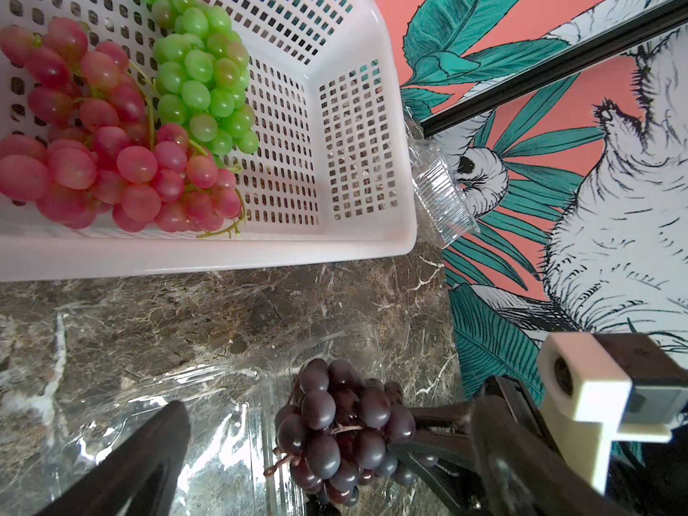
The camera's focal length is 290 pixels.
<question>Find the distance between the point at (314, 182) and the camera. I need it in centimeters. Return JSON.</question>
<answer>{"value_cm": 35.2}</answer>
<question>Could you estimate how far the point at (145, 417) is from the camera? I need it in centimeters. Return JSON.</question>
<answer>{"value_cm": 19.3}</answer>
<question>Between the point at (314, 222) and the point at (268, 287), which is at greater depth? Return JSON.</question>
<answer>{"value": "point at (314, 222)"}</answer>
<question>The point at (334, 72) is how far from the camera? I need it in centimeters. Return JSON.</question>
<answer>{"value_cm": 34.7}</answer>
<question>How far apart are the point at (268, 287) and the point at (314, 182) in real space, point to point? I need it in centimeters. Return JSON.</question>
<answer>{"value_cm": 13.8}</answer>
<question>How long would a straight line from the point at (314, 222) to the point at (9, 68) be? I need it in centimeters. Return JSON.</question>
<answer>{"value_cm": 25.6}</answer>
